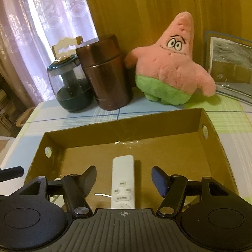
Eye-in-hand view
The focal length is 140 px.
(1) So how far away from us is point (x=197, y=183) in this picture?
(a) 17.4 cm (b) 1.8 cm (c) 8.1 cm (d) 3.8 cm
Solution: (c)
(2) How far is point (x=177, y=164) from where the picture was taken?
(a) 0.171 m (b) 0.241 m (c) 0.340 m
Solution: (b)
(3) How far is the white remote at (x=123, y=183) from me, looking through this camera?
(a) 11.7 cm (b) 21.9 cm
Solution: (b)
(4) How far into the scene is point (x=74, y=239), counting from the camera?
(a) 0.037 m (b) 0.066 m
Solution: (a)
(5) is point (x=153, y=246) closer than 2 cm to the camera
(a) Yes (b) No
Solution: (b)
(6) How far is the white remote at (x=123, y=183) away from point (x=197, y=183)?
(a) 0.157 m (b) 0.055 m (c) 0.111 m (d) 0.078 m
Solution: (a)
